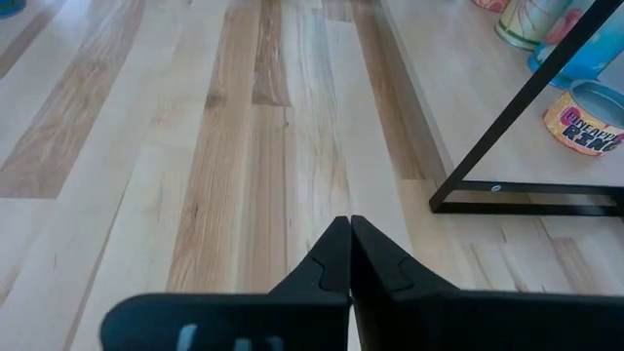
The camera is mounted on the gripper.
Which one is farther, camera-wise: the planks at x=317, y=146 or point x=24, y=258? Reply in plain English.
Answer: The planks at x=317, y=146 is the more distant one.
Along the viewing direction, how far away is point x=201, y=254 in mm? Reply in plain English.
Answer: It's 217 mm away.
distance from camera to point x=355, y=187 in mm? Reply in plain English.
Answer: 272 mm.
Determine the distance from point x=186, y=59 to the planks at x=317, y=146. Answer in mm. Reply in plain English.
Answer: 178 mm
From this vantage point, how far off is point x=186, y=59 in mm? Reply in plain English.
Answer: 339 mm or so.
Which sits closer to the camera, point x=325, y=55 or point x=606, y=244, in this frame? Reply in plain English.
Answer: It's point x=606, y=244.
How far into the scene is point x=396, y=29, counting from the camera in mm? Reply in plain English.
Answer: The depth is 364 mm.
